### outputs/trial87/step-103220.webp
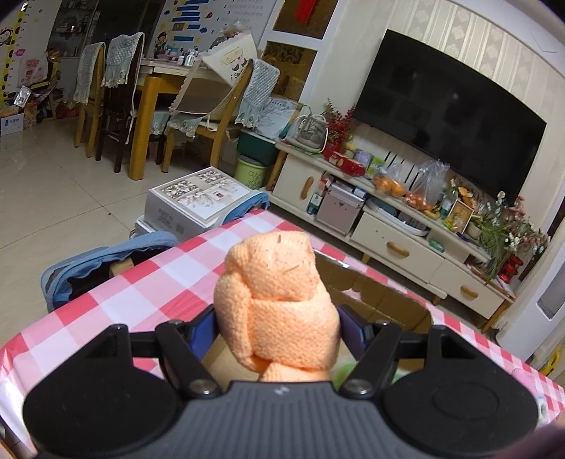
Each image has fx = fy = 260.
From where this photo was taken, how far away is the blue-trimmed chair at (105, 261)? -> Roughly 0.296 meters from the viewpoint.
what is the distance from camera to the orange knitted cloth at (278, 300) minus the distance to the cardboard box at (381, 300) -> Looks like -0.204 meters.
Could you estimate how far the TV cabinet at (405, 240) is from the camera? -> I'd say 1.312 meters.
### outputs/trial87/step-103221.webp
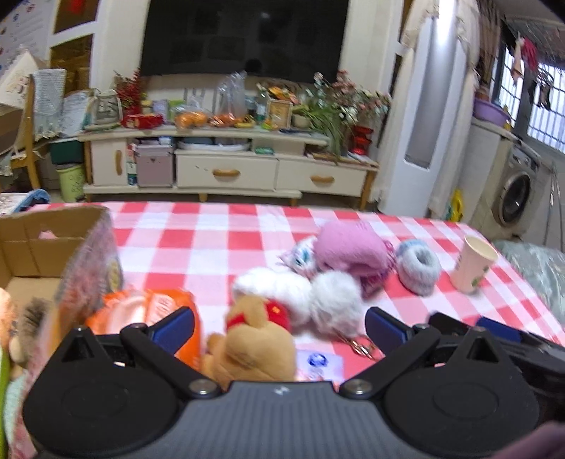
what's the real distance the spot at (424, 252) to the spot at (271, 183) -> Just about 1.130 meters.
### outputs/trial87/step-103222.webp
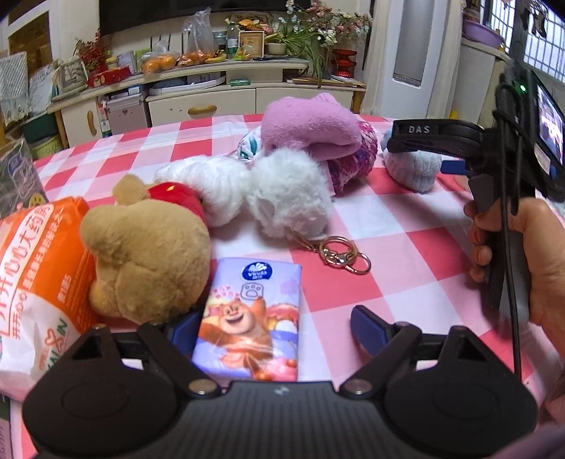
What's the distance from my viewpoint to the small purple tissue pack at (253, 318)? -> It's roughly 0.128 meters from the lens.
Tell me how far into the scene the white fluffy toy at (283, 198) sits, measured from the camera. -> About 0.175 meters.
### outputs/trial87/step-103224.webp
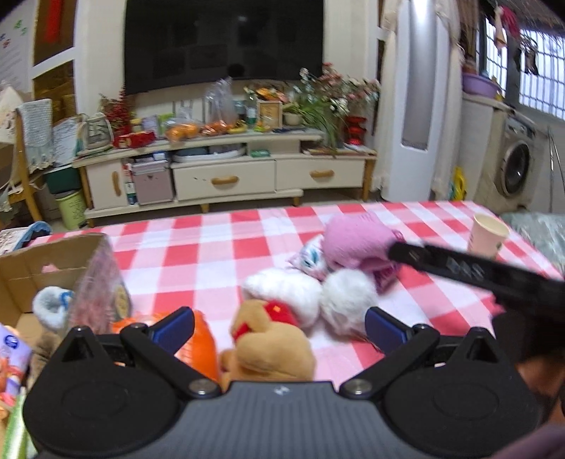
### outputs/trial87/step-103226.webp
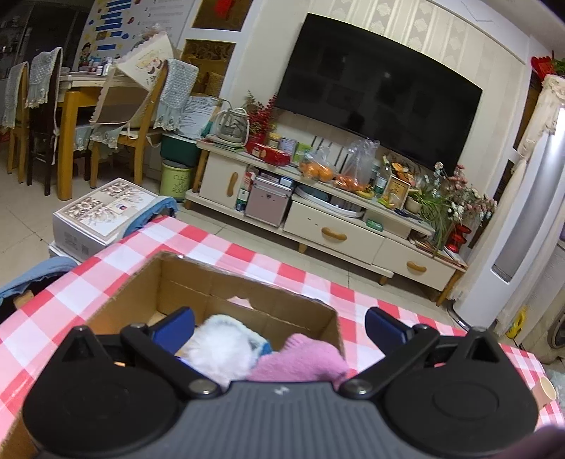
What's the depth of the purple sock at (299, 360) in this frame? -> Its depth is about 0.194 meters.
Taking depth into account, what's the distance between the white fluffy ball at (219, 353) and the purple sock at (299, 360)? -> That's roughly 0.069 meters.
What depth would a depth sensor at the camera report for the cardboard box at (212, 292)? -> Approximately 0.291 meters.
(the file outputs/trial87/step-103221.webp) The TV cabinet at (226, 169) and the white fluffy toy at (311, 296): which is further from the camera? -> The TV cabinet, I'd say.
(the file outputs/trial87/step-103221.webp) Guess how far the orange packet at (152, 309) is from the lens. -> Somewhere near 0.175 meters.
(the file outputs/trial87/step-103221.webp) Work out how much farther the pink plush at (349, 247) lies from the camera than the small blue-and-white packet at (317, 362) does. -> Around 0.075 meters deeper.
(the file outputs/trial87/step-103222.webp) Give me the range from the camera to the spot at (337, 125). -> Close to 0.196 meters.
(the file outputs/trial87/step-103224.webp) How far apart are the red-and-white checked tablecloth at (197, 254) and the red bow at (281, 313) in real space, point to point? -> Somewhere around 0.209 meters.
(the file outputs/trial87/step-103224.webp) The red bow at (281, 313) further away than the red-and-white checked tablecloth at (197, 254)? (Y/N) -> N
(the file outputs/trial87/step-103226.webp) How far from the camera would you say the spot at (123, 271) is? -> Somewhere near 0.354 meters.
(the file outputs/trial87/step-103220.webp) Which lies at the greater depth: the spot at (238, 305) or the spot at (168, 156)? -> That's the spot at (168, 156).
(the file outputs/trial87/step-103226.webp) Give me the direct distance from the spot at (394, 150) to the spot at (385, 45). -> approx 0.672 meters
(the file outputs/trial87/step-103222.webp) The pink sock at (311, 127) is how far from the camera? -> The camera is 0.199 meters from the pink sock at (311, 127).
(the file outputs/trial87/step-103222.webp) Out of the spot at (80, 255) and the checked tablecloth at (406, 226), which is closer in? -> The nearer one is the spot at (80, 255).
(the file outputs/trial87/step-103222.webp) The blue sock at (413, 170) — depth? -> It's roughly 0.252 meters from the lens.
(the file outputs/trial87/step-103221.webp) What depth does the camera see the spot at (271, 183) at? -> Close to 1.398 meters.
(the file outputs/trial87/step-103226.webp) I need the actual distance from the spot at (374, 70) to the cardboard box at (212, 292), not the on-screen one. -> It comes to 1.534 meters.
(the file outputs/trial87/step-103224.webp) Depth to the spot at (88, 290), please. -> The spot at (88, 290) sits about 0.172 meters away.
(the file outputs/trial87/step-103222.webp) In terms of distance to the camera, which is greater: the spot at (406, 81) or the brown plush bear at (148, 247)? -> The spot at (406, 81) sits farther back.
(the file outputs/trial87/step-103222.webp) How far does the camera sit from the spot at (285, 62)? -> About 1.074 meters.
